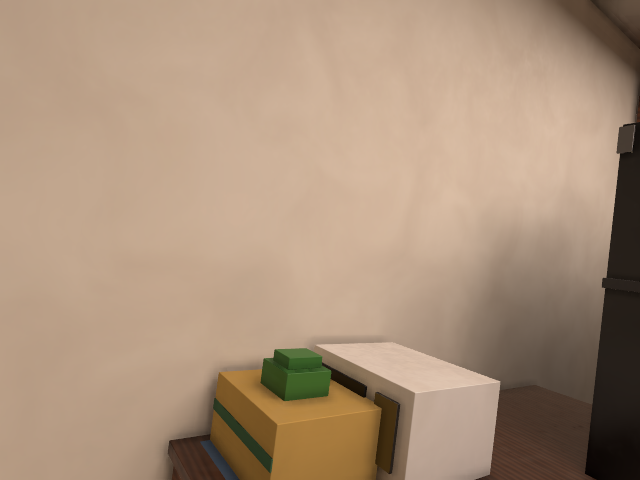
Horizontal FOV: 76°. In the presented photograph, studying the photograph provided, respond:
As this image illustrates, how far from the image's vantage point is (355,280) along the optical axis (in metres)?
1.414

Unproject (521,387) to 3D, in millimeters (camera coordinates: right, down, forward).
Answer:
(999, 731, 2033)

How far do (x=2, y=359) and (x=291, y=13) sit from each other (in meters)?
1.159

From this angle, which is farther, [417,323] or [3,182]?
[417,323]

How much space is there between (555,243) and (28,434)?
7.546 ft

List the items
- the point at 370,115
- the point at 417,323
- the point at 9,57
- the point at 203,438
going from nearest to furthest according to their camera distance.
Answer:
the point at 9,57 → the point at 203,438 → the point at 370,115 → the point at 417,323

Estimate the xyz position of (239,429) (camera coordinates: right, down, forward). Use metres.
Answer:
(-0.191, 0.449, 0.971)

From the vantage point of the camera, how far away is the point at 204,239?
1112mm

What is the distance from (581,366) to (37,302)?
2.688m

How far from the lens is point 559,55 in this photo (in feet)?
6.843

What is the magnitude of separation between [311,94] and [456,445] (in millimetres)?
1066

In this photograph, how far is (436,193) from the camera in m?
1.622

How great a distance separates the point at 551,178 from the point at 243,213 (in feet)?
5.588

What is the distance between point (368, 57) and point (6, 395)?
1373mm

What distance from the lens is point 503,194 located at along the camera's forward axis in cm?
187.5

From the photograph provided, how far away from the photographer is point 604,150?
242.2 cm

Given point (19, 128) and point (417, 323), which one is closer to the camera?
point (19, 128)

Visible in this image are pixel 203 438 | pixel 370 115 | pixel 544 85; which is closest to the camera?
pixel 203 438

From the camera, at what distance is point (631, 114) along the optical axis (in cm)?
260.8

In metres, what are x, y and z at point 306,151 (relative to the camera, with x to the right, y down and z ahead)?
(-0.042, -0.276, 1.278)

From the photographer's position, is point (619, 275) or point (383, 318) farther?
point (383, 318)

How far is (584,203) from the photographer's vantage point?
2.317 meters

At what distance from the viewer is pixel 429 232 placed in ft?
5.285
